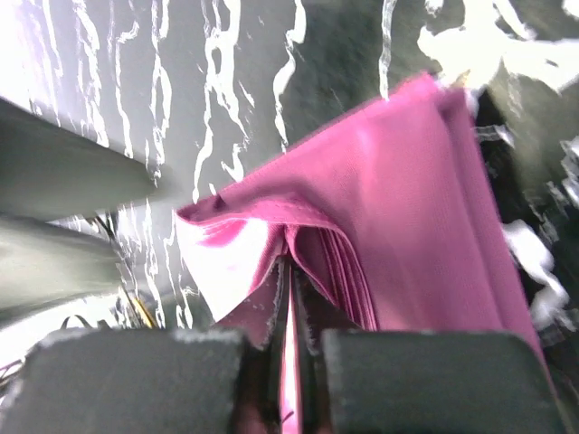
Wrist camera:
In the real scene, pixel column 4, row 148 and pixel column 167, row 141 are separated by 9.7 cm, point to point.
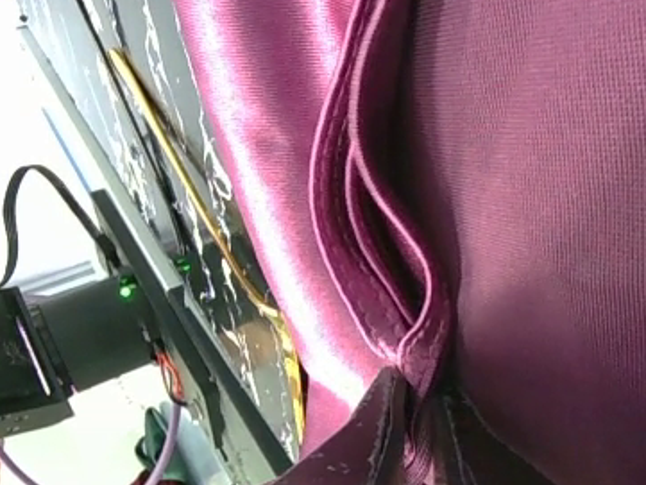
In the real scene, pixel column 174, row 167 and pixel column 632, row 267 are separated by 24.2 cm, point to point.
